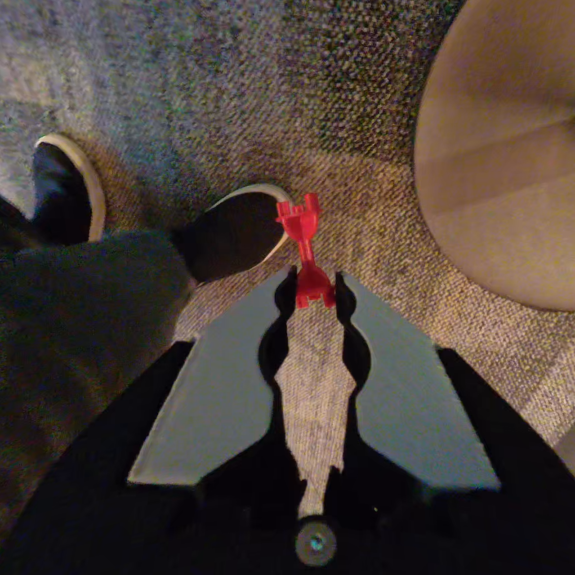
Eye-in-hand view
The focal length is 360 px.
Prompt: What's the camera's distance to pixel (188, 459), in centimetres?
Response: 6.7 cm

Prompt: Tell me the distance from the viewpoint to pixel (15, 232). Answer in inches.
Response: 16.0 in

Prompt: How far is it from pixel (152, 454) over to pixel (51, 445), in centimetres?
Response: 24.2 cm

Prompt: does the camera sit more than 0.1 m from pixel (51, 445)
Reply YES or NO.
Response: YES

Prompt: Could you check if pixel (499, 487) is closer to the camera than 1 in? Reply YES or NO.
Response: NO

